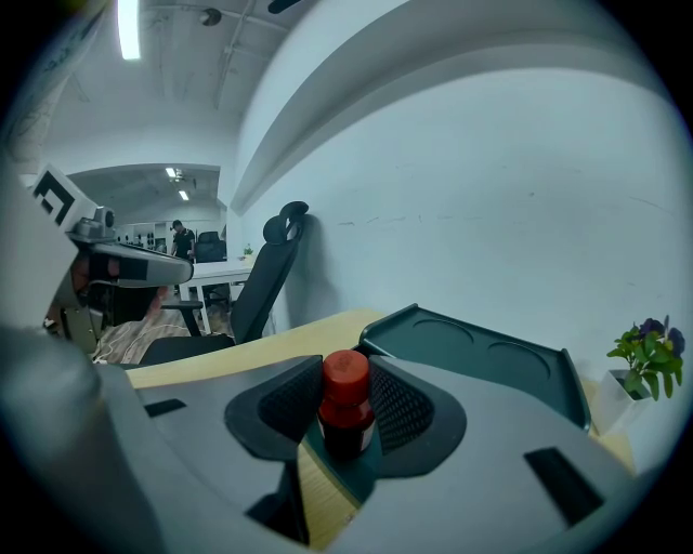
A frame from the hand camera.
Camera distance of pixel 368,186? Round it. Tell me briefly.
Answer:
Estimated at 43 centimetres.
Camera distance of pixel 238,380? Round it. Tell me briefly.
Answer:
Estimated at 6 centimetres.
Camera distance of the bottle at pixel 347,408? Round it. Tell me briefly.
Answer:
Estimated at 10 centimetres.
